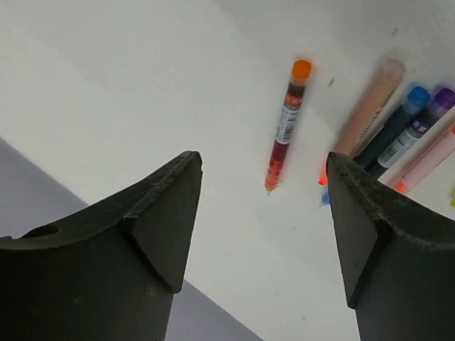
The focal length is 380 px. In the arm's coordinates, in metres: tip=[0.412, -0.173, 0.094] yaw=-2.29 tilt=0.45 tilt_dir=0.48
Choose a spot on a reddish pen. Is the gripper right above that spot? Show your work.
Reddish pen: pixel (301, 69)
Going straight down, the gripper lands at: (318, 69)
Offset right in the picture ≈ -0.009 m
Offset up in the picture ≈ -0.002 m
Picture right, in the arm's axes = (cos(yaw), sin(yaw)) = (cos(-2.29), sin(-2.29)) = (-0.659, -0.752)
Picture up, in the arm's axes = (-sin(yaw), cos(yaw)) = (0.752, -0.659)
Move = offset right × picture right + offset up × picture up = -0.009 × (-0.659, -0.752) + (-0.002) × (0.752, -0.659) = (0.004, 0.008) m
Goal = tip + move = (0.412, -0.173) + (0.004, 0.008) = (0.416, -0.165) m
Distance to move = √(0.004² + 0.008²) = 0.009 m
Lined up (within 0.02 m)? 0.009 < 0.02, so yes
